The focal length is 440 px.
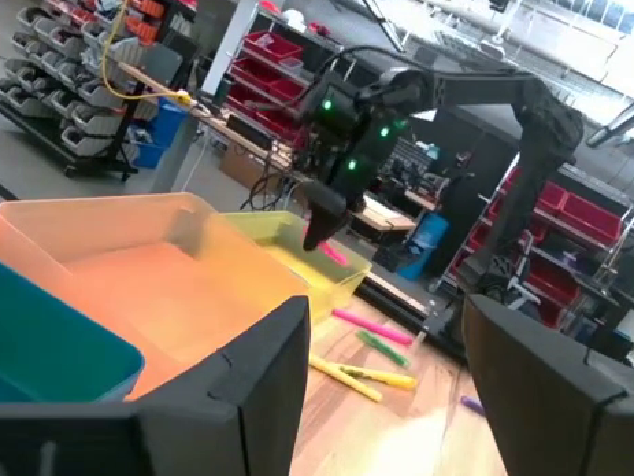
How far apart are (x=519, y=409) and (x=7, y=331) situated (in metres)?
0.34

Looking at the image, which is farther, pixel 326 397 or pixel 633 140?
pixel 633 140

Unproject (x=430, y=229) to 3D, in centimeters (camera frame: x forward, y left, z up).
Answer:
(460.0, -120.2, 8.6)

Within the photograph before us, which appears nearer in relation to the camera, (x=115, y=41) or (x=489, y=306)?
(x=489, y=306)

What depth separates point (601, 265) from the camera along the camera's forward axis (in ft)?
12.44

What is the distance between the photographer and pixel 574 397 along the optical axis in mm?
60

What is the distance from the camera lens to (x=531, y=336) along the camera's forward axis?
77mm

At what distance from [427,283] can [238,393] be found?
15.859 ft

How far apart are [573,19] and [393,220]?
3147 millimetres

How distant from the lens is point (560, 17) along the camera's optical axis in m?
3.93

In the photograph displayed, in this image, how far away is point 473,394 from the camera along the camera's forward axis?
2.085ft

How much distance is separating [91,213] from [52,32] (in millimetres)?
3024

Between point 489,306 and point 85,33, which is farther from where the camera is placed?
point 85,33

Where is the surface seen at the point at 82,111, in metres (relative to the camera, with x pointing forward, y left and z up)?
(2.825, 1.431, 0.773)

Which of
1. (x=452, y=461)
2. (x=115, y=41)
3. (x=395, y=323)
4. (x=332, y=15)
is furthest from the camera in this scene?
(x=332, y=15)

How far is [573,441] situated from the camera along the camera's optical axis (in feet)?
0.20

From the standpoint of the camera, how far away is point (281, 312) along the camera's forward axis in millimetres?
95

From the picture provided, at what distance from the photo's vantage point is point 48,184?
2.64m

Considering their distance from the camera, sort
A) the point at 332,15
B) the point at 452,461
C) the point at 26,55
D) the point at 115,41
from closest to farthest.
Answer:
the point at 452,461
the point at 115,41
the point at 26,55
the point at 332,15

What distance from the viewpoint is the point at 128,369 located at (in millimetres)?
285

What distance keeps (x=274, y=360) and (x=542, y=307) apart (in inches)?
175.24

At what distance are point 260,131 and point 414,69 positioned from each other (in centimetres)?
193.0

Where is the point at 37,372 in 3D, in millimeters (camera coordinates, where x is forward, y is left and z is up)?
(313, 189, -91)
